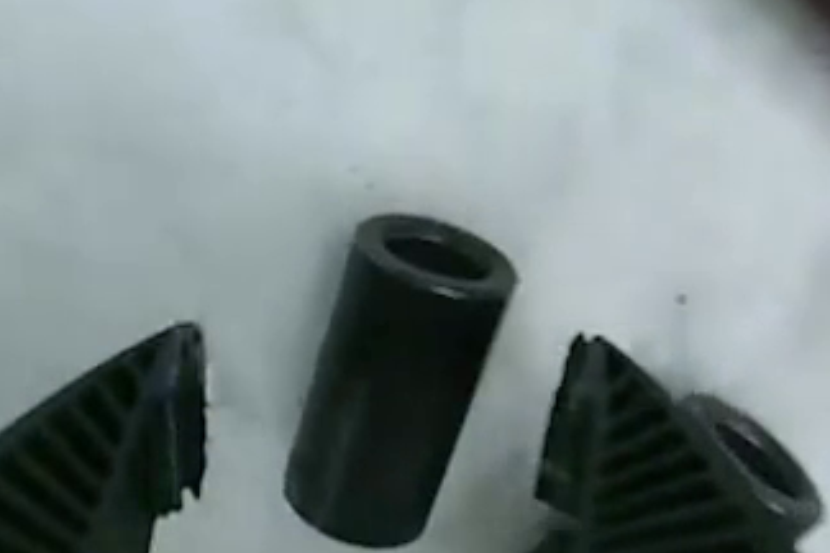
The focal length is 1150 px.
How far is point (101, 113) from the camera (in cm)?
15.5
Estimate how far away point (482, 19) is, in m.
0.141
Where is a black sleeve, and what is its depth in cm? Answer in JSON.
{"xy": [395, 377], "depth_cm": 13.9}
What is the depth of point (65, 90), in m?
0.155
